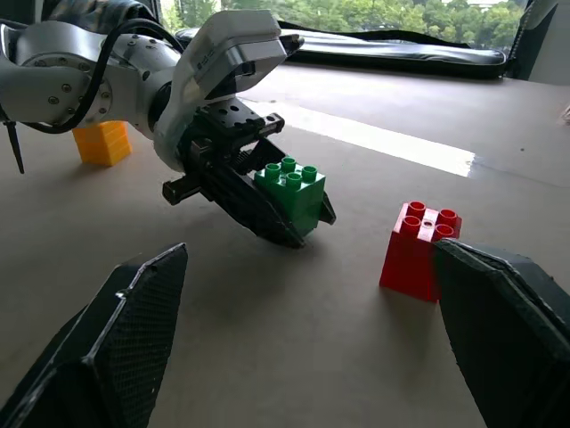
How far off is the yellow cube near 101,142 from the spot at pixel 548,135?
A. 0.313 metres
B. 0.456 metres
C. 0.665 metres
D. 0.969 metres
B.
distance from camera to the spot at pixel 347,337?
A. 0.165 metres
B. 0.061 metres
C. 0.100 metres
A.
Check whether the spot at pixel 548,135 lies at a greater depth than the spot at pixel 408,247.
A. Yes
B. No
A.
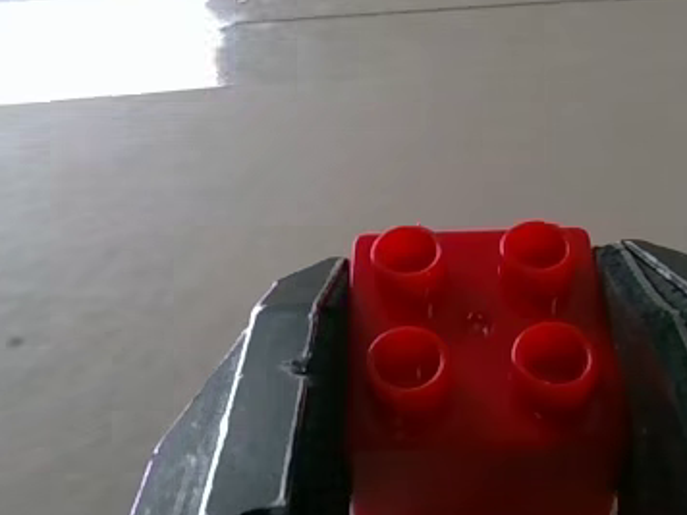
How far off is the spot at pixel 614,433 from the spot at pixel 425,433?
0.019 metres
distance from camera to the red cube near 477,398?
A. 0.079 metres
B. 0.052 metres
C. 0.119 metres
A.
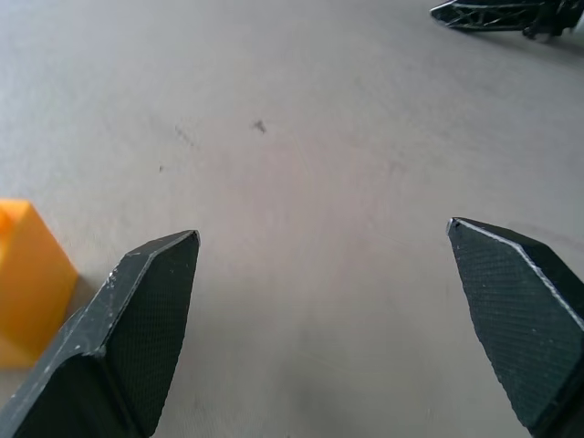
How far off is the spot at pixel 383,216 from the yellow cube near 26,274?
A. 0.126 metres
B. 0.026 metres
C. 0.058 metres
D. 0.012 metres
A.
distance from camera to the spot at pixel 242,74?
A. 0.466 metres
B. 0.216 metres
B.
